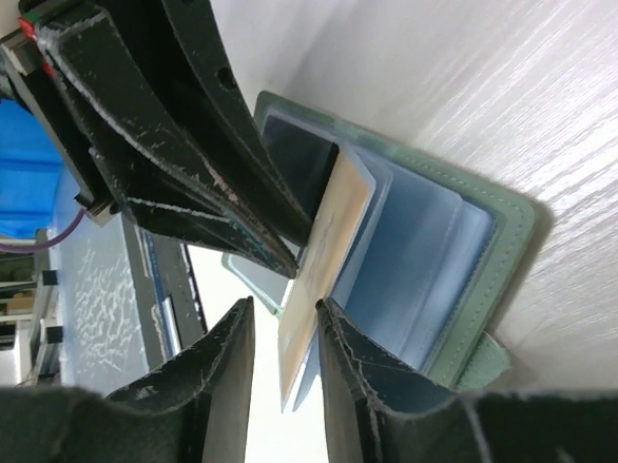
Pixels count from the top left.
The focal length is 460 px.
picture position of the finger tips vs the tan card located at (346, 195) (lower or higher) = lower
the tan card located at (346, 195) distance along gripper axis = 3.9 centimeters
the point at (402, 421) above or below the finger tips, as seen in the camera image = below
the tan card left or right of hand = right
